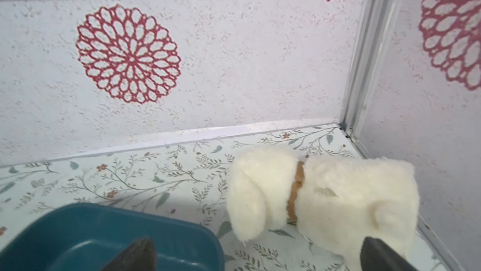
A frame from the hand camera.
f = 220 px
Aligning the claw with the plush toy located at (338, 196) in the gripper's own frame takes 82 millimetres right and 78 millimetres down.
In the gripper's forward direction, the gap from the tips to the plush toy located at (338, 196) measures 116 millimetres.
